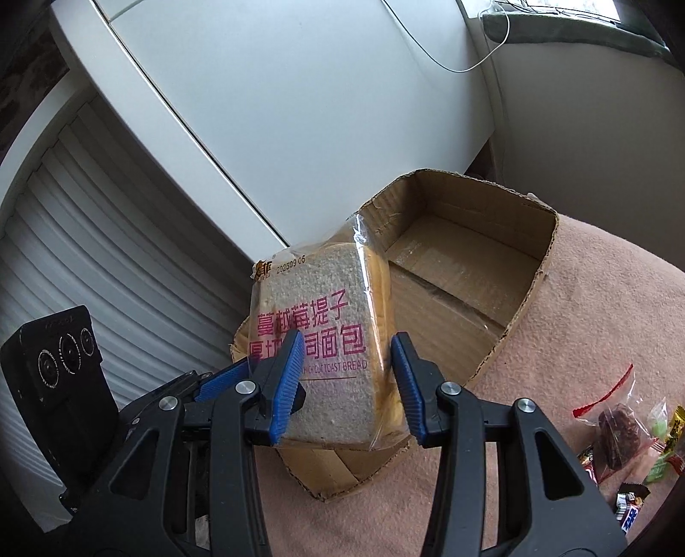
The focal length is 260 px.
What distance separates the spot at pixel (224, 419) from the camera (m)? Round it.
0.06 metres

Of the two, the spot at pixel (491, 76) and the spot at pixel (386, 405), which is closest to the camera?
the spot at pixel (386, 405)

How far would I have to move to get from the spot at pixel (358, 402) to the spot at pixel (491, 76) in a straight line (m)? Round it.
0.71 metres

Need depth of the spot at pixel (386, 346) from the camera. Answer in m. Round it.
0.11 metres

